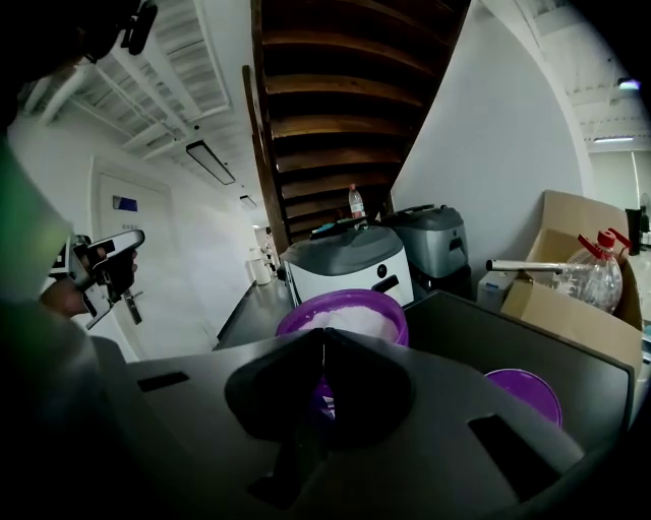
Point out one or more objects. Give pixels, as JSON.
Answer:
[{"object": "tub", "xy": [352, 310]}]

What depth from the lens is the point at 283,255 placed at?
2.767ft

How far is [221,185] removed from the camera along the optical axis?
9.102ft

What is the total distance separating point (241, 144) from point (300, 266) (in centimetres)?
226.5

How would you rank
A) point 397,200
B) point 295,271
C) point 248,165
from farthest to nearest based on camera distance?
point 248,165
point 397,200
point 295,271

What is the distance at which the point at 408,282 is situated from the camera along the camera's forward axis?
647mm

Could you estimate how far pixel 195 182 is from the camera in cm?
202.5

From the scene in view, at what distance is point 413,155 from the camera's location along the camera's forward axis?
116.2 cm

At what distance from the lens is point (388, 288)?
1.871ft

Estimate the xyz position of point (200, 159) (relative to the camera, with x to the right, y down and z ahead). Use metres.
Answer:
(-1.407, -1.089, 1.294)

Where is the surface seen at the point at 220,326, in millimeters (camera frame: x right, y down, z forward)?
(-1539, 1040, 1893)

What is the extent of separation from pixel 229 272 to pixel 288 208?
213.3cm

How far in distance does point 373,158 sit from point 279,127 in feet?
2.733

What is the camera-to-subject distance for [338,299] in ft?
0.839

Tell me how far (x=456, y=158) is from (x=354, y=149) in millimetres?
810

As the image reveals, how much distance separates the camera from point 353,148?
1135 mm

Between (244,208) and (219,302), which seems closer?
(219,302)

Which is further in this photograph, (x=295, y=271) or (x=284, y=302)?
(x=284, y=302)
